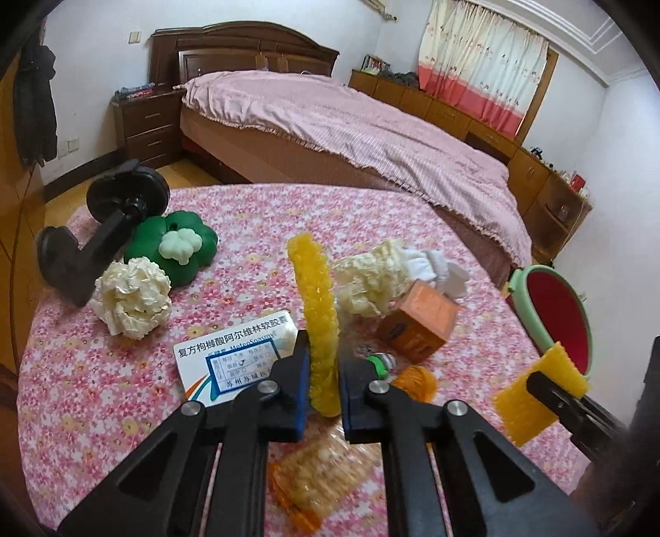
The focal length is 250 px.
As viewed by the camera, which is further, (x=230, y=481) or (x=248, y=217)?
(x=248, y=217)

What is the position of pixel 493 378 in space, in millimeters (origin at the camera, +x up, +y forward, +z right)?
(-107, 203, 170)

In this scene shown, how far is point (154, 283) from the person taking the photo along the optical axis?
145 millimetres

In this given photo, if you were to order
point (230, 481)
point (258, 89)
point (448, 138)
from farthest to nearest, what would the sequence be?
point (448, 138), point (258, 89), point (230, 481)

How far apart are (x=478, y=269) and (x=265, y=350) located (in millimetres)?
310

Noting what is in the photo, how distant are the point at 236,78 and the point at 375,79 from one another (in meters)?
2.129

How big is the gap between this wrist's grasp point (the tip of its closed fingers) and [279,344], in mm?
46

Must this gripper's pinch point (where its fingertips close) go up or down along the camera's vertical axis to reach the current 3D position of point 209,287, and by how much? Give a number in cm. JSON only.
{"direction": "up", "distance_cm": 2.3}

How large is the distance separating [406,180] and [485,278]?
0.537 metres

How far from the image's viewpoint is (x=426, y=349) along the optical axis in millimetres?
184

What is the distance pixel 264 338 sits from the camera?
0.163 meters

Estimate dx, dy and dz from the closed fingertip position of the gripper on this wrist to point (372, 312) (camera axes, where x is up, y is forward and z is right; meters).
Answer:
(0.008, 0.042, 0.032)

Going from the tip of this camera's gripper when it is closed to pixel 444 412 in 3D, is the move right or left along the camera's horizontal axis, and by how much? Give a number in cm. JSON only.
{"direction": "right", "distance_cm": 3.6}

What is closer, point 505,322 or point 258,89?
point 505,322

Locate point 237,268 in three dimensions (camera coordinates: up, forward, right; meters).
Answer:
(0.004, 0.224, -0.082)

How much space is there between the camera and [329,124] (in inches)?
35.15

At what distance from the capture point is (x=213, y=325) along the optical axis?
18.1cm

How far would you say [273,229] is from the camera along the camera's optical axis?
10.72 inches

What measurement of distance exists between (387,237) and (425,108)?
9.912 feet

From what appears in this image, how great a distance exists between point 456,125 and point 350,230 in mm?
2963

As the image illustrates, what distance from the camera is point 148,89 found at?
0.980 metres

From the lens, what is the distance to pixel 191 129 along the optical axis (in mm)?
1161

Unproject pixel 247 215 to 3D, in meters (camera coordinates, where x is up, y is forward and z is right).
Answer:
(0.067, 0.281, -0.093)

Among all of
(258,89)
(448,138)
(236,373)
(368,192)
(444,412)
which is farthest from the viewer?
(448,138)

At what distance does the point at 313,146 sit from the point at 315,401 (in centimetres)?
88.8

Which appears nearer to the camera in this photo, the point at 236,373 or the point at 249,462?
the point at 249,462

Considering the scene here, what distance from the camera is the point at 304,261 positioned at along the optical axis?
113mm
